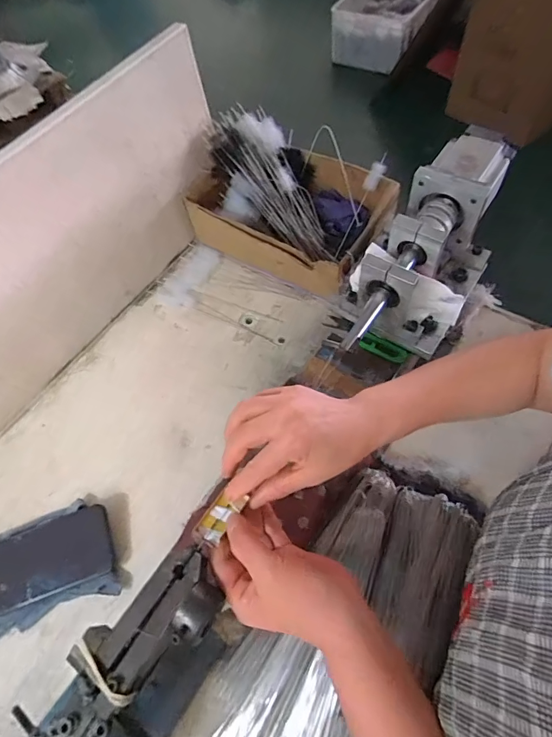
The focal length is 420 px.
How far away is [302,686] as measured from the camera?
0.42 metres

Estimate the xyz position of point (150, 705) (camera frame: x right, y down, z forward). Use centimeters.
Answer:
(-11.5, 30.9, 39.9)

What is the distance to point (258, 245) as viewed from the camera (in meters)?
0.61

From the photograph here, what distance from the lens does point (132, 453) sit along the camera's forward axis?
1.841 ft

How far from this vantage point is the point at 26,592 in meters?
0.49

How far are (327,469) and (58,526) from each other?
357mm

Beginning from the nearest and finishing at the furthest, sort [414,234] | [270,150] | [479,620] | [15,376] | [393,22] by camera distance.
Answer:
[479,620] < [414,234] < [15,376] < [270,150] < [393,22]

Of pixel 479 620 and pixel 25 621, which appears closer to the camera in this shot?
pixel 479 620

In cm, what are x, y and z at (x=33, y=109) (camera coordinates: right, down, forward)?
(-130.4, -139.1, 221.9)

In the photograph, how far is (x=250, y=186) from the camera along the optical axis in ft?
2.09

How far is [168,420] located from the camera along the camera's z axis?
0.57 m

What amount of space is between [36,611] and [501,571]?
0.48 m

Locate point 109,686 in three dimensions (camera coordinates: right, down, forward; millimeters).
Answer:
(-118, 224, 306)

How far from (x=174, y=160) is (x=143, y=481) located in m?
0.46

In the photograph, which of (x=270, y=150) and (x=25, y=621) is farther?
(x=270, y=150)

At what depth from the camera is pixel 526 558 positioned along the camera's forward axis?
285mm

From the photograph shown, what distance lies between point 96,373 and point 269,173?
40.5 cm

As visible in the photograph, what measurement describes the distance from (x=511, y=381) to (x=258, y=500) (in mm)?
256

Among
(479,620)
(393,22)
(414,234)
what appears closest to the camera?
(479,620)

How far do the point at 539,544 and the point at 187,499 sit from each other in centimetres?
37.6

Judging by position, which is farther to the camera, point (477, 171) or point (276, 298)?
point (276, 298)

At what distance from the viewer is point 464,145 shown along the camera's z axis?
0.50 meters

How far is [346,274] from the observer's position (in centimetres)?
56.7
